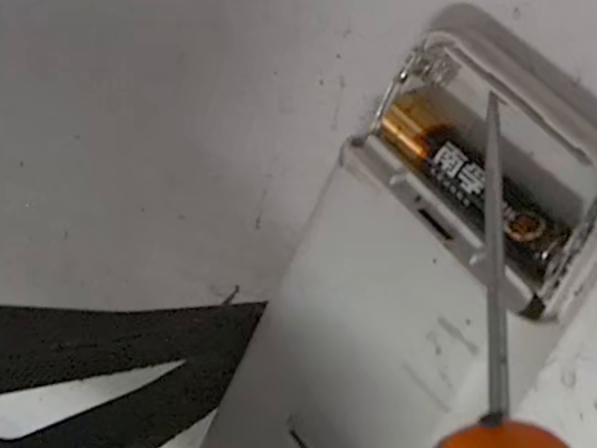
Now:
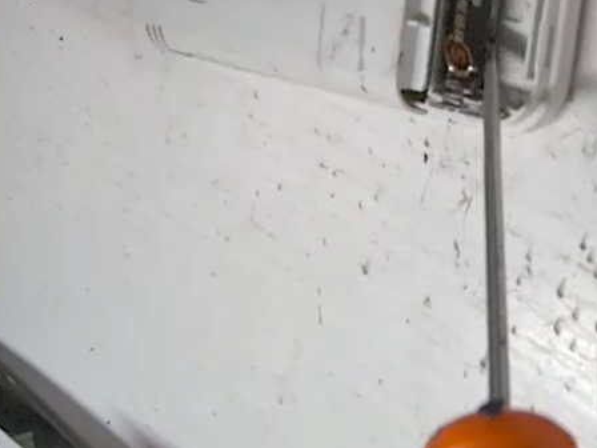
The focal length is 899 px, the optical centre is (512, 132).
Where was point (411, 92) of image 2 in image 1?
moved
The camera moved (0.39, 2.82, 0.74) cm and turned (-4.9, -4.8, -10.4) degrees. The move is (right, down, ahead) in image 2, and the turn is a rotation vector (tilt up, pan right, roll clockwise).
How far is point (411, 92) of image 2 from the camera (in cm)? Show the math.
Match in image 1: it moved, so can't triangulate
Depth by eye ≈ 16.9 cm
